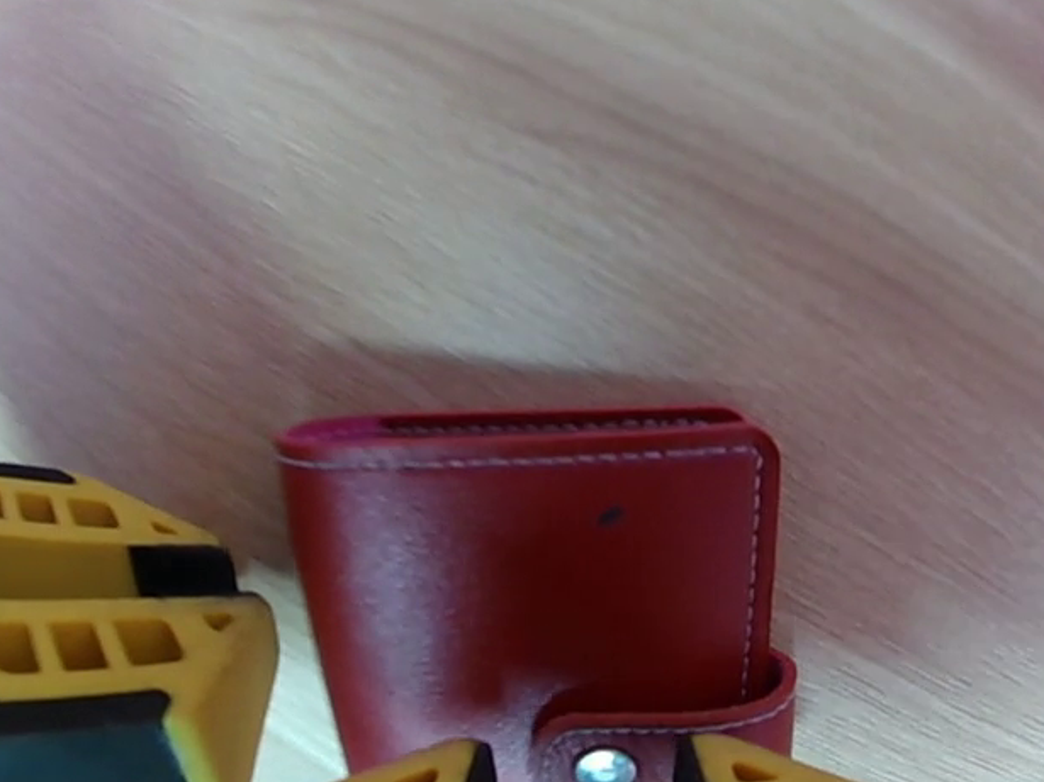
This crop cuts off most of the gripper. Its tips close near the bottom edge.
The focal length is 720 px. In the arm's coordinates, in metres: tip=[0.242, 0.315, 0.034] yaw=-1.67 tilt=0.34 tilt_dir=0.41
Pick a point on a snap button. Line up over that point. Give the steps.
Snap button: at (605, 769)
Going straight down, the gripper lands at: (605, 734)
Error right in the image ~ 0.000 m
Error up in the image ~ -0.007 m
Image right, in the arm's axes = (cos(yaw), sin(yaw)) = (cos(-1.67), sin(-1.67)) = (-0.099, -0.995)
Image up, in the arm's axes = (-sin(yaw), cos(yaw)) = (0.995, -0.099)
Move = error right * image right + error up * image up = 0.000 * (-0.099, -0.995) + (-0.007) * (0.995, -0.099) = (-0.007, 0.001) m
Goal = tip + move = (0.242, 0.315) + (-0.007, 0.001) = (0.235, 0.316) m
Length of the move = sqrt((-0.007)**2 + 0.001**2) = 0.007 m
Lined up before the move (within 0.02 m)? 0.007 < 0.02, so yes
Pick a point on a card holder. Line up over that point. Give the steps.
Card holder: at (537, 560)
Going straight down, the gripper lands at: (605, 734)
Error right in the image ~ -0.010 m
Error up in the image ~ 0.026 m
Image right, in the arm's axes = (cos(yaw), sin(yaw)) = (cos(-1.67), sin(-1.67)) = (-0.099, -0.995)
Image up, in the arm's axes = (-sin(yaw), cos(yaw)) = (0.995, -0.099)
Move = error right * image right + error up * image up = -0.010 * (-0.099, -0.995) + 0.026 * (0.995, -0.099) = (0.027, 0.007) m
Goal = tip + move = (0.242, 0.315) + (0.027, 0.007) = (0.269, 0.322) m
Length of the move = sqrt(0.027**2 + 0.007**2) = 0.028 m
Lined up before the move (within 0.02 m)? 0.028 >= 0.02, so no
